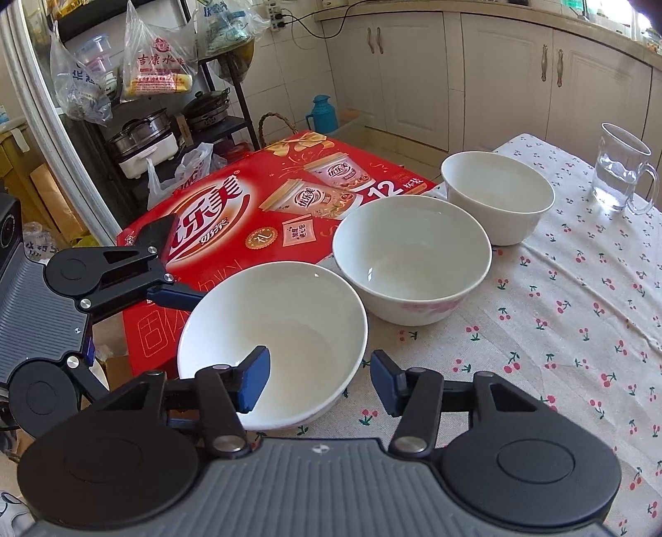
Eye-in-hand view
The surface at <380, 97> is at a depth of 1.352 m.
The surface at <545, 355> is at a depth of 0.174 m.
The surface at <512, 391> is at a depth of 0.074 m.
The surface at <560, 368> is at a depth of 0.164 m.
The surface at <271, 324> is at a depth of 0.189 m.
